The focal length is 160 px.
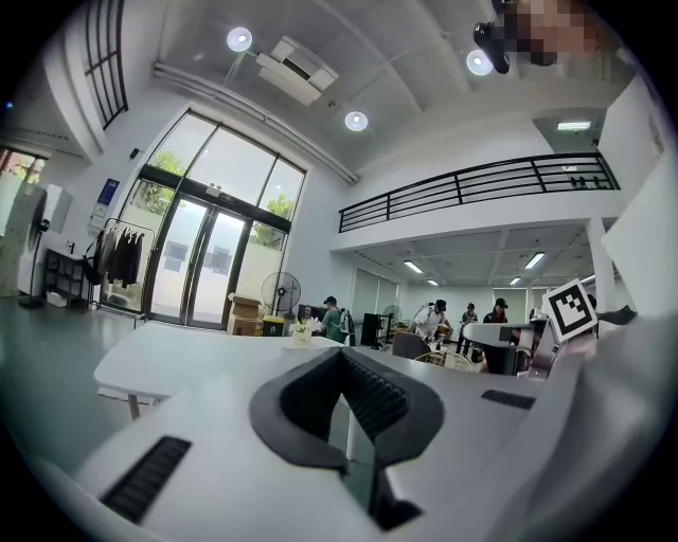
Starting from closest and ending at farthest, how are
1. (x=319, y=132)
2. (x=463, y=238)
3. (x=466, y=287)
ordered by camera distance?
(x=463, y=238), (x=319, y=132), (x=466, y=287)

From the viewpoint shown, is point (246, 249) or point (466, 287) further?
point (466, 287)

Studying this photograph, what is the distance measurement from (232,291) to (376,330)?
4.238m

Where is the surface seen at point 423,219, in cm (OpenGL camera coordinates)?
(154.4, 94.9, -269.4)

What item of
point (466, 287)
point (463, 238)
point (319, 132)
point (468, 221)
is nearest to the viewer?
point (468, 221)

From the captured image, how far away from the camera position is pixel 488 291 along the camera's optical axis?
199.80 inches

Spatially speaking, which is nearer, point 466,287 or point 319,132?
point 319,132

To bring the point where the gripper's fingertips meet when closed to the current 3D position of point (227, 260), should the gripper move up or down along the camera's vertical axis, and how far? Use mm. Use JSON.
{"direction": "up", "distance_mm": 255}

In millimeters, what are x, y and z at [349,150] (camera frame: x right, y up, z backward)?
(307, 3888, -4468)

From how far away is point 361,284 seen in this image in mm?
5345

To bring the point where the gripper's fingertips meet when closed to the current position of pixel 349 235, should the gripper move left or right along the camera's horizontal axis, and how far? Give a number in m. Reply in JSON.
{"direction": "right", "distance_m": 0.228}

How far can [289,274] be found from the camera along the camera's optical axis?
3375 millimetres

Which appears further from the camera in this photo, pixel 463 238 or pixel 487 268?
pixel 487 268

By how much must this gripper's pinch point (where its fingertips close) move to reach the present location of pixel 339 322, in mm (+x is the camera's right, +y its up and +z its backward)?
(-8, -825, -2545)

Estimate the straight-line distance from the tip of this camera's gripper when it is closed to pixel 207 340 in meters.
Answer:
0.893

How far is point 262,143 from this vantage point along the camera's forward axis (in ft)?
10.364

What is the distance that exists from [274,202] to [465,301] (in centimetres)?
770.7

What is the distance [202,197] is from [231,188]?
64.7cm

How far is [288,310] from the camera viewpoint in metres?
3.342

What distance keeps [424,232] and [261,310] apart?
135.81 inches

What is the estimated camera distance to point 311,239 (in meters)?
3.942

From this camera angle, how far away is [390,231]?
3141mm

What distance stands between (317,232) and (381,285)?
3.517m

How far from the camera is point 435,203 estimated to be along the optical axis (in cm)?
277.4

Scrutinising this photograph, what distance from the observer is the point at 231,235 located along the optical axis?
291.4 centimetres

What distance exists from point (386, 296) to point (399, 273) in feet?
3.904

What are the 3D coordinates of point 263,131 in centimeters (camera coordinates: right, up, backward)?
(-182.5, 334.1, -290.5)
